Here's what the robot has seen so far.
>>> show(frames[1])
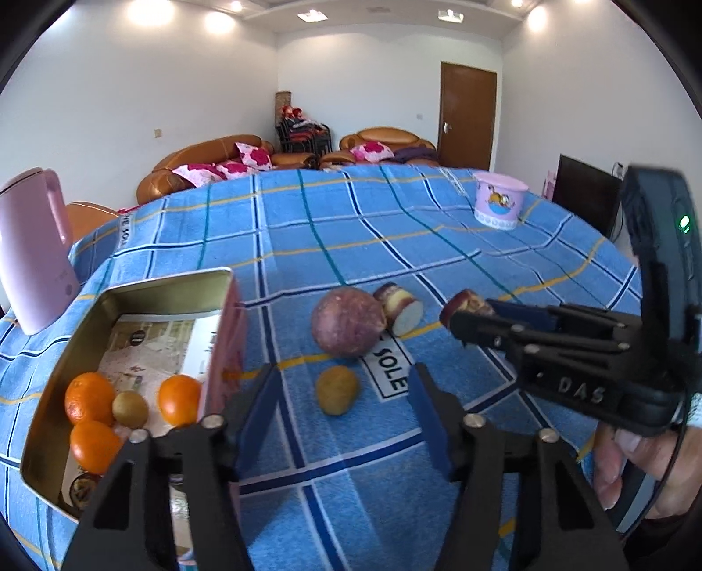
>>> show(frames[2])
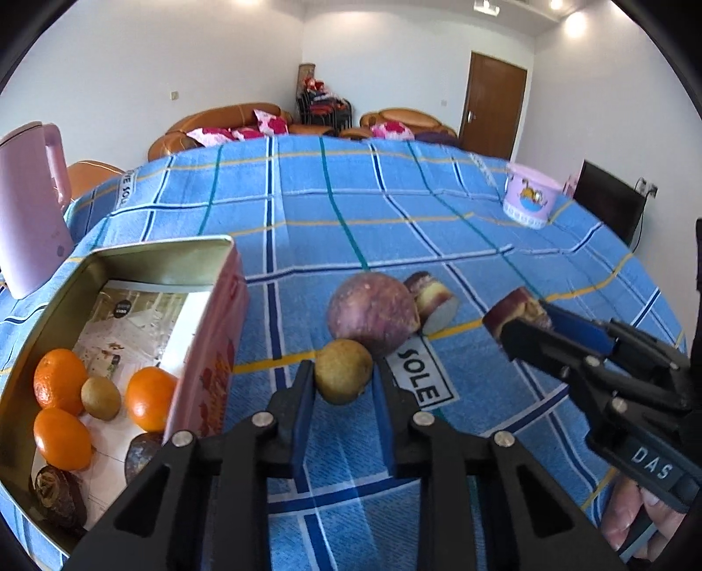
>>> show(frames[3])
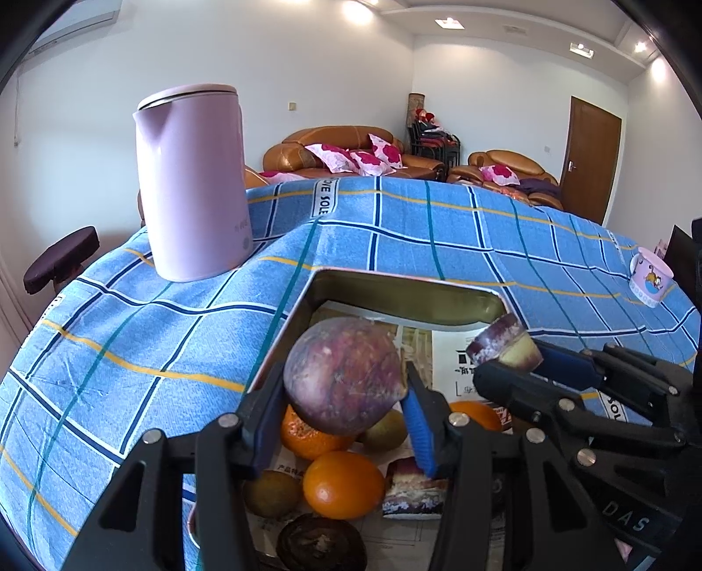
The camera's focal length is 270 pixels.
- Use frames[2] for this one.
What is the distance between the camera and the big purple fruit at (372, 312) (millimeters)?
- about 129 millimeters
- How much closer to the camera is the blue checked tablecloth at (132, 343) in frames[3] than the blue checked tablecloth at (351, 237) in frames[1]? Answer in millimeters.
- 155 millimeters
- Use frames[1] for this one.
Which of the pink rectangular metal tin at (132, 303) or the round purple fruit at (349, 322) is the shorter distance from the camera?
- the round purple fruit
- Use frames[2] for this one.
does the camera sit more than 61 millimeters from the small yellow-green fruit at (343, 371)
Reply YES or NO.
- YES
